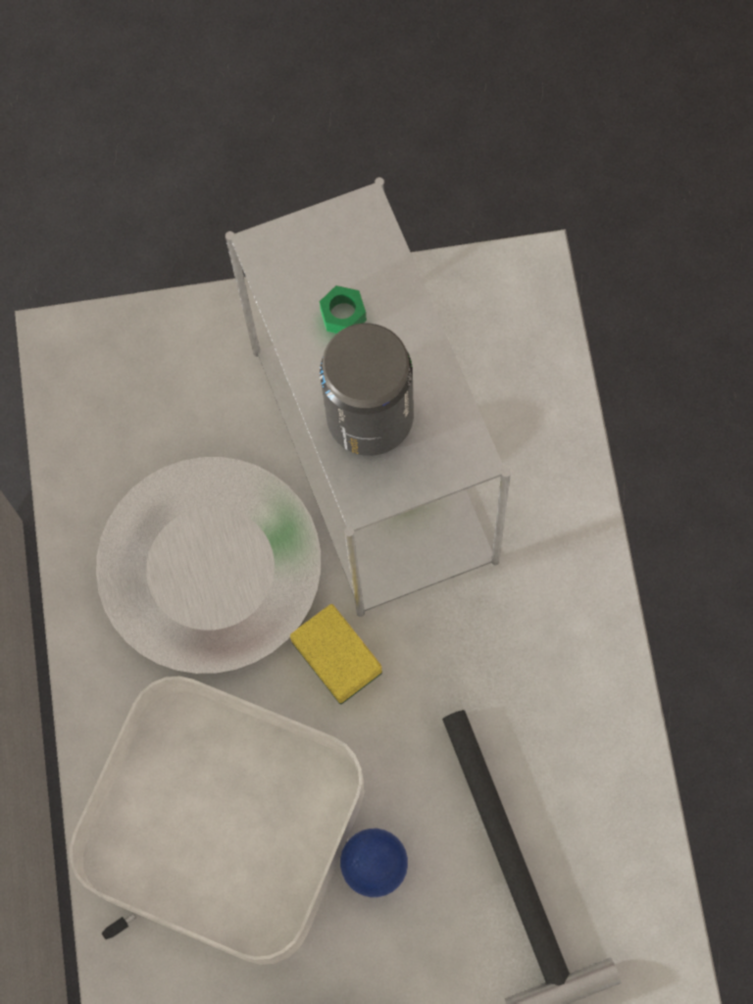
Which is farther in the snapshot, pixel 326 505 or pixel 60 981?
pixel 60 981

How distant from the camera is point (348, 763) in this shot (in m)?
1.87

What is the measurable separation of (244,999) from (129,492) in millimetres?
533

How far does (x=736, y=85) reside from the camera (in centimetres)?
292.9

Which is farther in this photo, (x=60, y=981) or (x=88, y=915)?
(x=60, y=981)

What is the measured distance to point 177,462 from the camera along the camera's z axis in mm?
1953

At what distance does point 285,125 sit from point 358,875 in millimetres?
1505

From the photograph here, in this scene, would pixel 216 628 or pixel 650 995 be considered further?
pixel 216 628

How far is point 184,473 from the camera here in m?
1.95

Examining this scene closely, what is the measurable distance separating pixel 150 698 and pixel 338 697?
0.626ft

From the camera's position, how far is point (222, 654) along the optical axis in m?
1.89

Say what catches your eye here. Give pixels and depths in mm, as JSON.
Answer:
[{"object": "ball", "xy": [374, 863], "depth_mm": 1772}, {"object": "hammer", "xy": [523, 883], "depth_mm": 1803}]

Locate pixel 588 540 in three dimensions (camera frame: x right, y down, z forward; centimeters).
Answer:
(22.3, 4.1, 193.6)

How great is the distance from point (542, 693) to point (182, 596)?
0.39 meters

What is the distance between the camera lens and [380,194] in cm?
175.0

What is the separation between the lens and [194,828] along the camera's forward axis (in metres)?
1.85

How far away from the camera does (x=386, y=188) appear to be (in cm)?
288.9

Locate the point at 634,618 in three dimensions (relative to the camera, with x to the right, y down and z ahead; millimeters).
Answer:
(268, 120, 1909)
